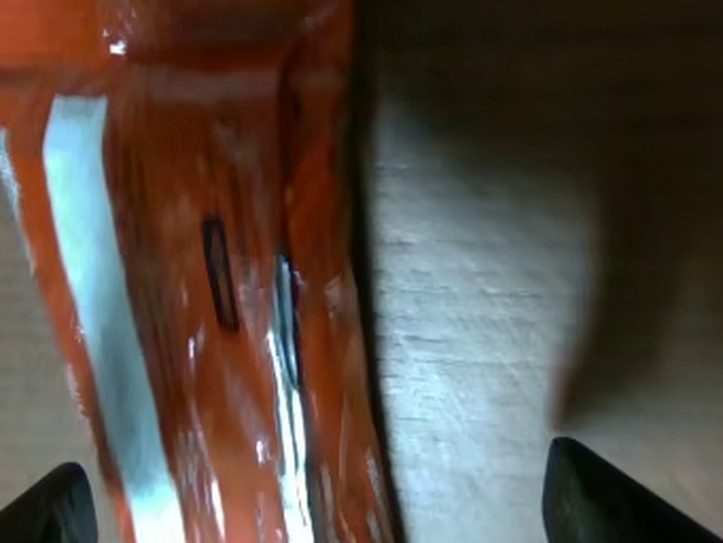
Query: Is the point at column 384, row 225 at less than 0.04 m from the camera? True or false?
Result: False
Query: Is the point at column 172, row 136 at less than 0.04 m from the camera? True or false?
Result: False
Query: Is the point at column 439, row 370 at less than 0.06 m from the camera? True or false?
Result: False
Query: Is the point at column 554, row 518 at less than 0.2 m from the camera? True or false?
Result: True
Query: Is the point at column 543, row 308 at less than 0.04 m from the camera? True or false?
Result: False
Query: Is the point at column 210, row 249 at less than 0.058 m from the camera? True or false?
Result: False
